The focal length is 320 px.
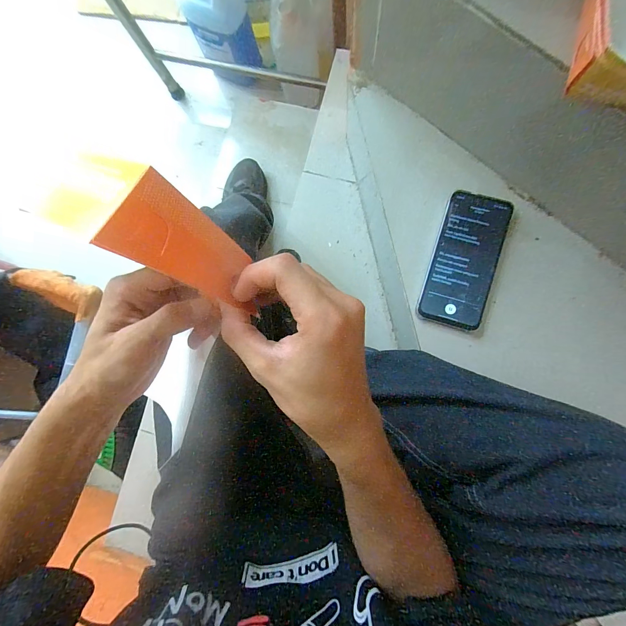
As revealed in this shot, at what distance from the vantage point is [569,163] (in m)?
0.364

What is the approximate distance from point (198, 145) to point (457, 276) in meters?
0.922

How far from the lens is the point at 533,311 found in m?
0.397

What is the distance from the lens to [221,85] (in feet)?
3.957

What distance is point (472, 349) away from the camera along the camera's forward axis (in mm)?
389

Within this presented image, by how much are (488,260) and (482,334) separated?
0.296 feet

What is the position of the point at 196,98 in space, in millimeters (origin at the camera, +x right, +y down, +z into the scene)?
(-437, -809, 1248)

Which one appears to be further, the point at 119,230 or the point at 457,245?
the point at 457,245

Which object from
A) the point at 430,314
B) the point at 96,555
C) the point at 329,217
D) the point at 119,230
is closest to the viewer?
the point at 119,230

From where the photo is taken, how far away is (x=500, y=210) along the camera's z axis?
0.395 m

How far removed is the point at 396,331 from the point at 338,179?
29.1cm

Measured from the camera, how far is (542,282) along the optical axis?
0.398m

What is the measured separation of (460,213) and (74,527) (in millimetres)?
1001

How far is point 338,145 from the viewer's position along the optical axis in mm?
599

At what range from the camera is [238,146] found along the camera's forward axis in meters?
0.818

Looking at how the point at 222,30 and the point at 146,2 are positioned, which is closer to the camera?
the point at 222,30

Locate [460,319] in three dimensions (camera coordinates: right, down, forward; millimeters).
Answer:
(178, 8, 390)

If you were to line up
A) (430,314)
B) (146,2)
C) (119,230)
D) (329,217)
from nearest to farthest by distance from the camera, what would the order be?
(119,230), (430,314), (329,217), (146,2)

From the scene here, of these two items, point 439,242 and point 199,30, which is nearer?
point 439,242

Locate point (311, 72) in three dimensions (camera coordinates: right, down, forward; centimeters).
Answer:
(-0.2, -75.5, 103.9)

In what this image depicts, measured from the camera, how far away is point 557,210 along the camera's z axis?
0.397m

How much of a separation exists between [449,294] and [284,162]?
23.33 inches

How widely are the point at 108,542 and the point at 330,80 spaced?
105.9cm
